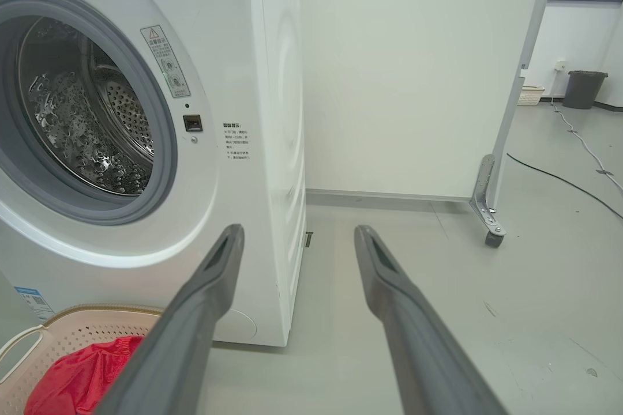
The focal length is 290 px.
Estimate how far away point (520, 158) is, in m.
1.378
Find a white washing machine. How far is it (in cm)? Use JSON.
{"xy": [122, 102], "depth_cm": 70.4}
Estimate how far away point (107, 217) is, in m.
0.446
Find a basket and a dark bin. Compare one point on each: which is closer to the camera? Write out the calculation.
Basket: pixel (92, 323), depth: about 51.2 cm
Dark bin: pixel (586, 81), depth: about 214.0 cm
Depths: 51.2 < 214.0
Closer to the camera: basket
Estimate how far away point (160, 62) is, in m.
0.310
